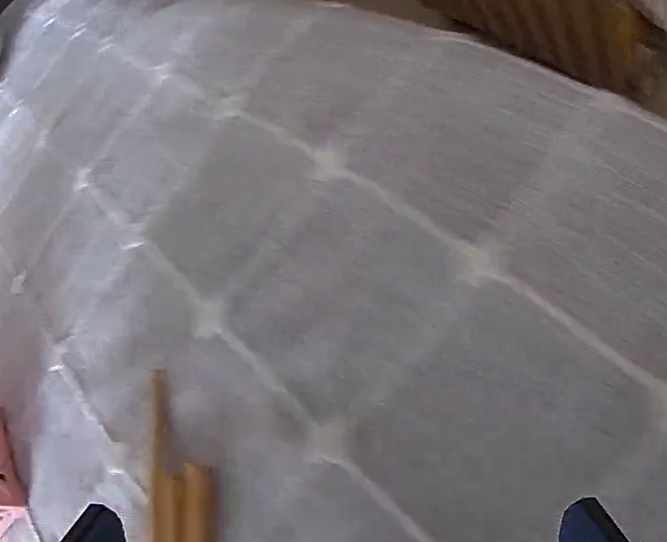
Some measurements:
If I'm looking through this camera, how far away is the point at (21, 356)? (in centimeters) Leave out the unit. 26.4
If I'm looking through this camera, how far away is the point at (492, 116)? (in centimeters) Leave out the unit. 17.8
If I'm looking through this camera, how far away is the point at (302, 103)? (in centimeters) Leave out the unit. 22.1
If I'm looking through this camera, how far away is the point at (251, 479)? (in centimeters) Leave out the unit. 17.6
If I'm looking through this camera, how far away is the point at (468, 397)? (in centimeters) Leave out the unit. 15.0
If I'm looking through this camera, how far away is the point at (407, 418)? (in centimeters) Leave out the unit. 15.7
